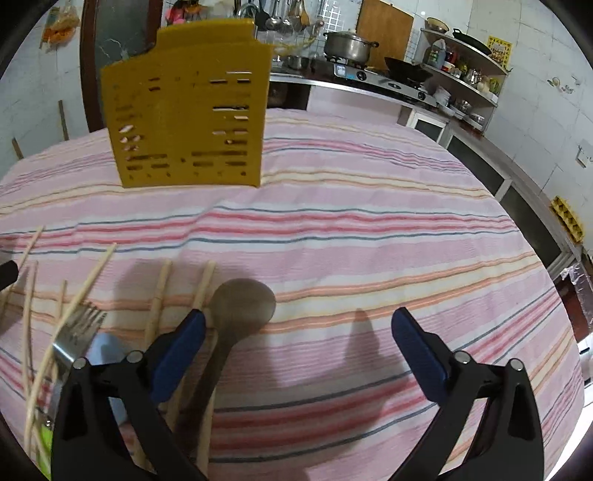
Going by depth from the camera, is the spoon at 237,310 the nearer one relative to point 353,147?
Yes.
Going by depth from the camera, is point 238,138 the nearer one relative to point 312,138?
Yes.
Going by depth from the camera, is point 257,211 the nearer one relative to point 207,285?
No.
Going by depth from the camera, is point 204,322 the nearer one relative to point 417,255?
Yes.
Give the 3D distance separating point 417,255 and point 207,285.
About 16.1 centimeters.
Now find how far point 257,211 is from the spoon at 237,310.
Best guess: 8.4 centimeters.
